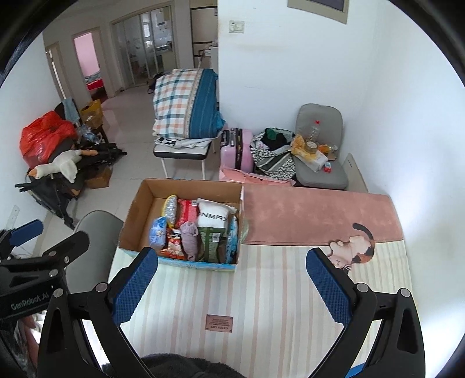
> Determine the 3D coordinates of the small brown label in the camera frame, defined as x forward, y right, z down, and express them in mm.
(413, -36, 357)
